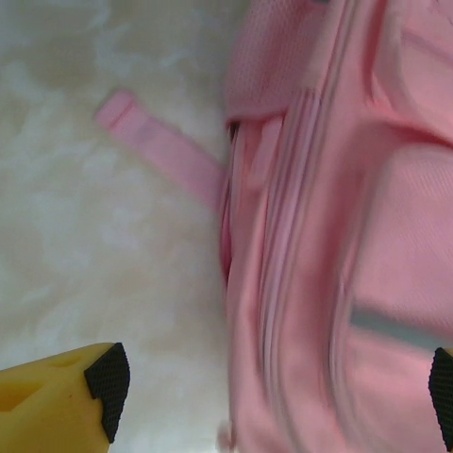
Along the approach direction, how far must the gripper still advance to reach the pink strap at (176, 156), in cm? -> Roughly 16.2 cm.
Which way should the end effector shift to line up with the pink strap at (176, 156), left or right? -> That's left.
